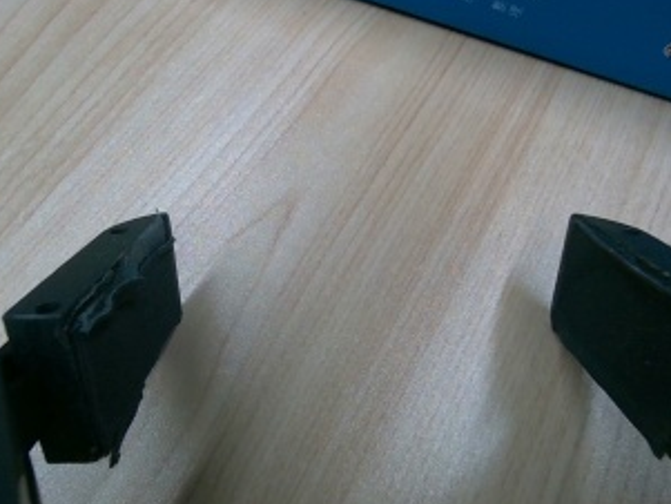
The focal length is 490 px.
How far would I have to move to get from pixel (79, 190) to pixel (273, 391) in a straight line (centimetres)?
Approximately 6.6cm
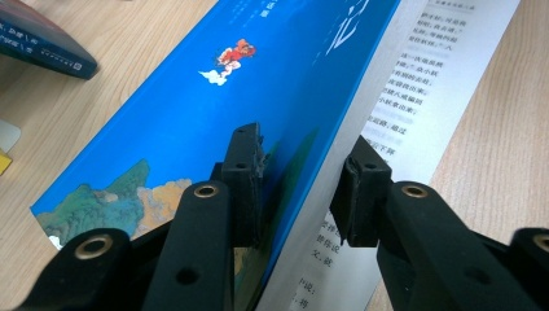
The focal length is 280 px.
How far would I have to move to get from pixel (478, 195) to pixel (258, 196) in a straight line (centimetres)?
Approximately 11.7cm
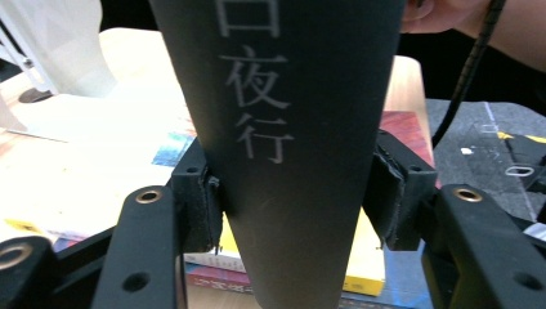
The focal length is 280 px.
How far would I have to move to get from pixel (291, 72) to pixel (404, 269) in a straight line (centimetres)?
Approximately 15.1cm
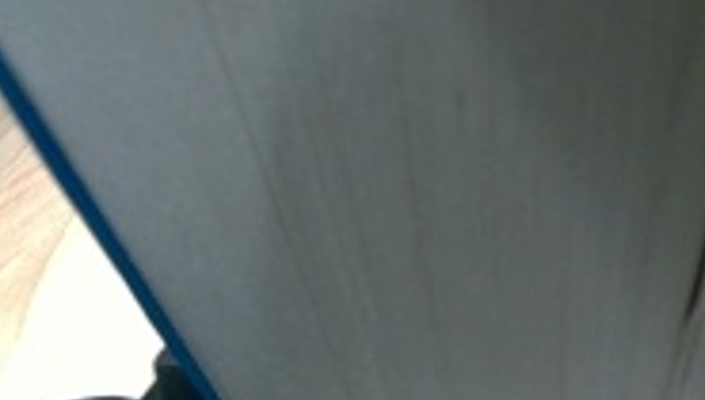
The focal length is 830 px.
How far would I have to move to get from pixel (104, 268) to pixel (9, 230) in a straight line (centimetres)?
Approximately 3.2cm
